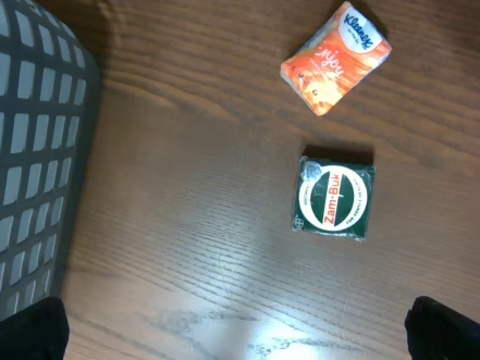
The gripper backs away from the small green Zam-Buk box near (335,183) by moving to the left.
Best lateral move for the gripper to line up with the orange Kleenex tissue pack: right.
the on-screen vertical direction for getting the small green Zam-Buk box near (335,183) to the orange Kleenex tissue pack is up
